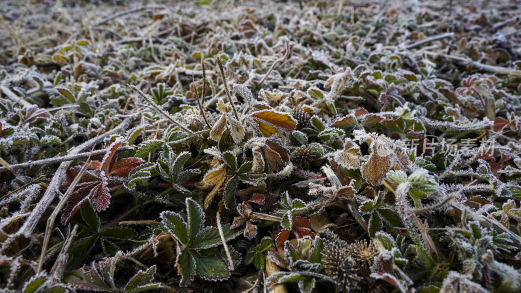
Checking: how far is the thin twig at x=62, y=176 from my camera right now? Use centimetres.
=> 23.1 centimetres
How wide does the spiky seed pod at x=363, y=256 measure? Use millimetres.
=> 18 millimetres
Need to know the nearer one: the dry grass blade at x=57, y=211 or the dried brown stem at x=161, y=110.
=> The dry grass blade
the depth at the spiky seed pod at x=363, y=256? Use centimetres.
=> 19.3 centimetres
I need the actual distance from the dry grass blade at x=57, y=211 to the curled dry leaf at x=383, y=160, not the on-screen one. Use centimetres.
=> 18.2 centimetres
